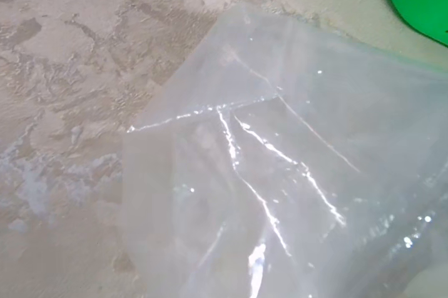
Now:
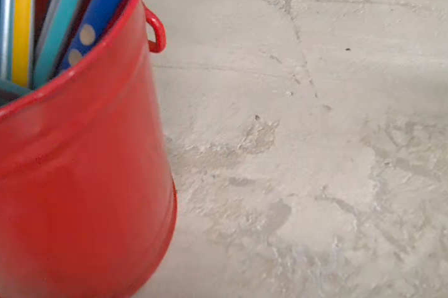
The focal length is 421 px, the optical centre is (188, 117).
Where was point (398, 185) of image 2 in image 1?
[136, 23]
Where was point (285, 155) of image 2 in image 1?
out of view
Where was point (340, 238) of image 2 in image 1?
[76, 55]
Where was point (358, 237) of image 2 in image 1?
[92, 55]
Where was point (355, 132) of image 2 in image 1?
out of view
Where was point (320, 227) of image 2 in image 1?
[62, 44]
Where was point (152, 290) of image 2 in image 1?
out of view
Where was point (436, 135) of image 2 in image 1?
out of view
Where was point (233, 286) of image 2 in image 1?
out of view
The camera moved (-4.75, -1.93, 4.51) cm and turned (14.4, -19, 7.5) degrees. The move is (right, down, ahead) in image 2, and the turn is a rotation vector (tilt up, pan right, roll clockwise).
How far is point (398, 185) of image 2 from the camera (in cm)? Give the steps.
In image 1: (136, 23)
Lens distortion: small, but non-square pixels can throw off triangulation
Depth: about 19.1 cm
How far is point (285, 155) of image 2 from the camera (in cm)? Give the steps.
In image 1: out of view, so can't triangulate
Depth: about 20.5 cm
